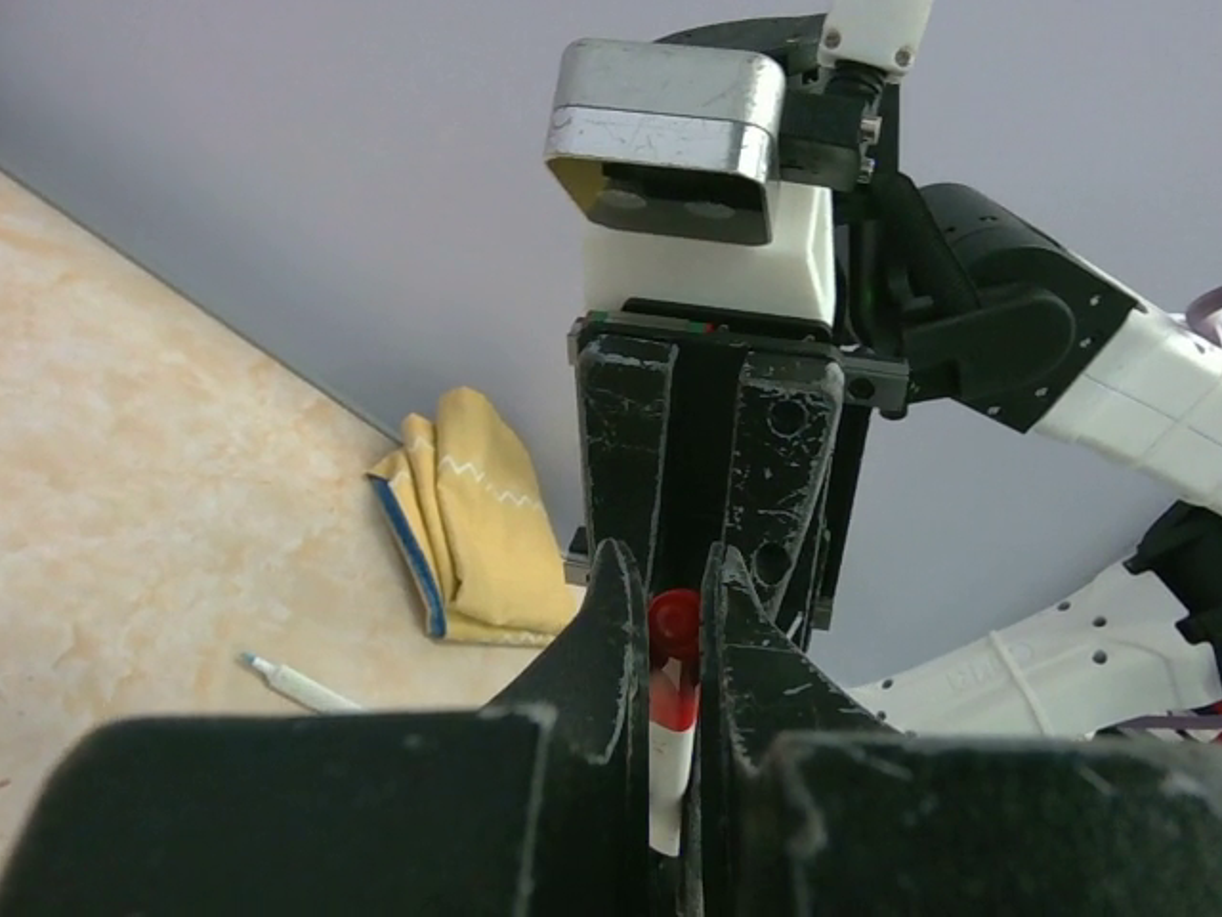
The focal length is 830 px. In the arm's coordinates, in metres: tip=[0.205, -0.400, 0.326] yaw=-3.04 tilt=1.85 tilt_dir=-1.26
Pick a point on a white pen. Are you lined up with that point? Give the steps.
White pen: pixel (294, 686)
Where the gripper would land, going straight down: below the image
Error right in the image ≈ -0.030 m
Error up in the image ≈ 0.203 m
Image right, in the arm's axes = (cos(yaw), sin(yaw)) = (cos(-3.04), sin(-3.04)) = (-0.995, -0.101)
Image up, in the arm's axes = (-sin(yaw), cos(yaw)) = (0.101, -0.995)
Move = error right × image right + error up × image up = -0.030 × (-0.995, -0.101) + 0.203 × (0.101, -0.995) = (0.050, -0.199) m
Target = tip + move = (0.205, -0.400) + (0.050, -0.199) = (0.255, -0.599) m
Distance to move = √(0.050² + (-0.199)²) = 0.205 m
Lined up (within 0.02 m)? 0.205 ≥ 0.02, so no
